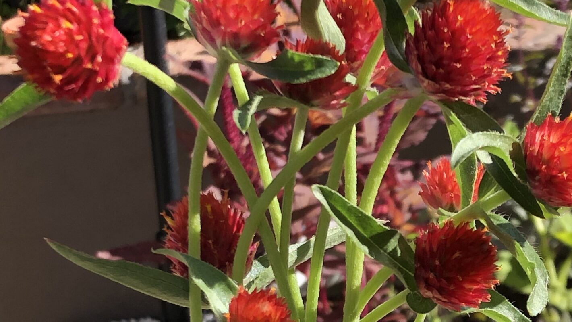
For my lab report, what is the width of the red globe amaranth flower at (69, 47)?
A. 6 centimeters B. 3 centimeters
B
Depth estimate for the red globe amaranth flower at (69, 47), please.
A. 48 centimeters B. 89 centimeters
A
